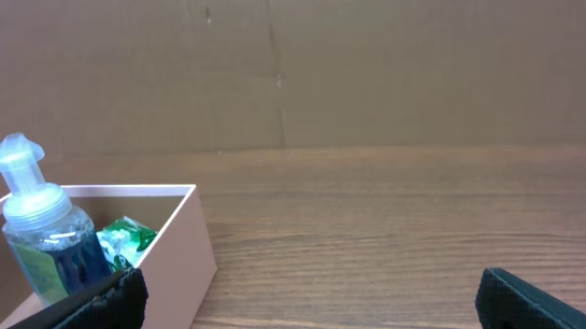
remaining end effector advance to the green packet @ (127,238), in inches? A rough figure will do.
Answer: around 6 in
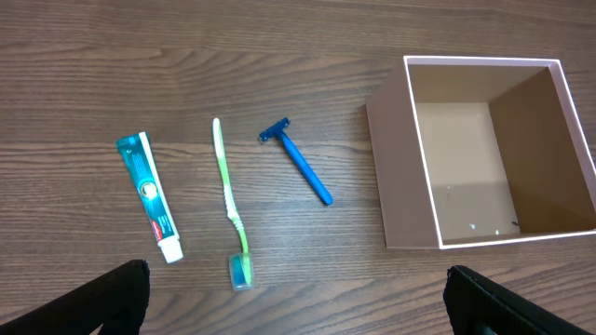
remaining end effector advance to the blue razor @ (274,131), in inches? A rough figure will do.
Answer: around 10 in
